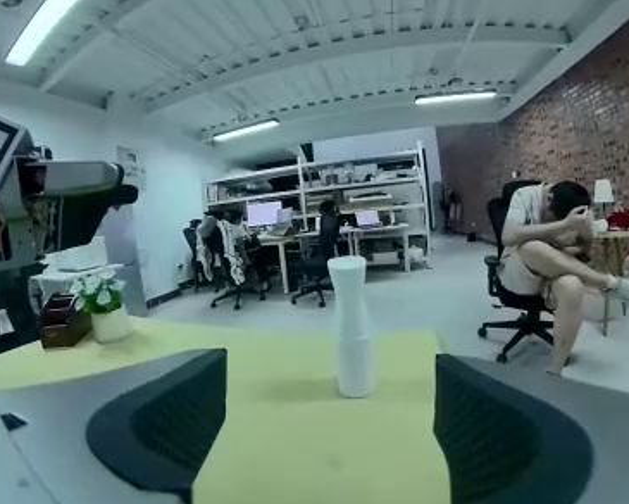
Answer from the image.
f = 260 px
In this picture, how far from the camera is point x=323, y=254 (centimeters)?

approximately 271.1 cm

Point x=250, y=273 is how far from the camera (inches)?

approximately 128.8 in

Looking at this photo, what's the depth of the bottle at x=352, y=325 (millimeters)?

approximately 334 mm

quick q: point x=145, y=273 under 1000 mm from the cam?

no

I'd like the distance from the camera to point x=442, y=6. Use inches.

approximately 63.1 in

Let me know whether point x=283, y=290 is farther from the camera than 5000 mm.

no

